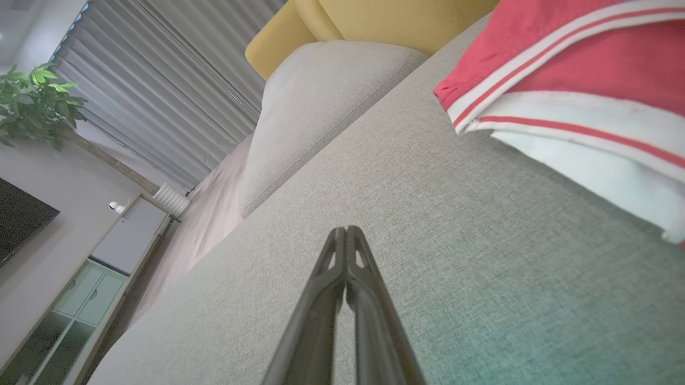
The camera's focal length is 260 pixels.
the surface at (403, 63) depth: 51.5 centimetres
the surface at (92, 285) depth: 180.2 centimetres
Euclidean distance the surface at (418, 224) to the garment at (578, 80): 10.7 centimetres
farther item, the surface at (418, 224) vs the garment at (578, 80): the surface at (418, 224)
